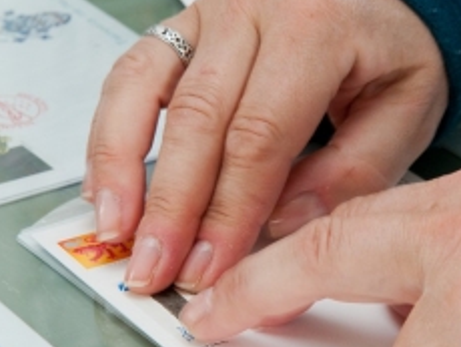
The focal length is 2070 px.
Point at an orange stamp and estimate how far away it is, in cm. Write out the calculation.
Location: (97, 251)
Edge pixels: (59, 243), (131, 253)
Size in pixels = √((131 − 59)² + (253 − 243)²) = 73 px
Actual size ≈ 2.3 cm
Depth = focal length × actual size ÷ size in pixels = 2070 × 2.3 ÷ 73 = 65.2 cm
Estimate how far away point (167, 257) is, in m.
0.639
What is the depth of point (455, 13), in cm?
71.5
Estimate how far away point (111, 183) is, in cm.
66.1
